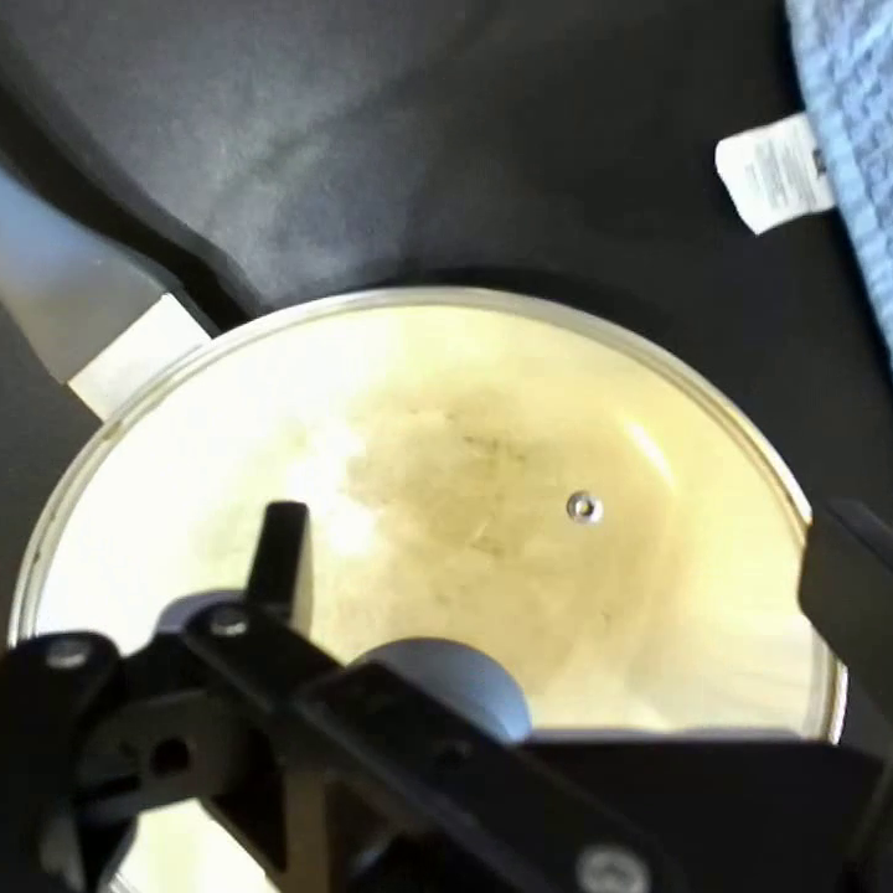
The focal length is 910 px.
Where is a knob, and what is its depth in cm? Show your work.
Position in the image: (460, 679)
Endpoints: (384, 645), (529, 715)
Span in the image = √((529 - 384)² + (715 - 645)²) = 161 px
Physical span ≈ 4.7 cm
Depth = focal length × physical span / span in the image = 910 × 4.7 / 161 = 26.6 cm
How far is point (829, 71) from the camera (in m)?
0.311
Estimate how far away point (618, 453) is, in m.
0.352
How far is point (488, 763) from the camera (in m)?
0.083
